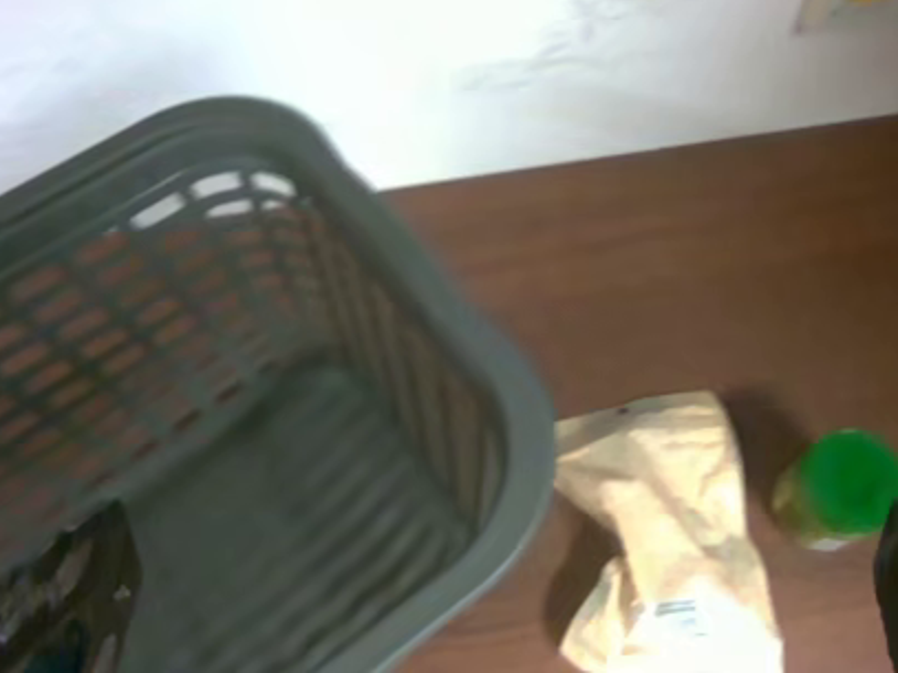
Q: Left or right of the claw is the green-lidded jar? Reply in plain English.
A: Should be right.
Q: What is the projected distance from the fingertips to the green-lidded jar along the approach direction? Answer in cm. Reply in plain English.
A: Estimated 29.6 centimetres.
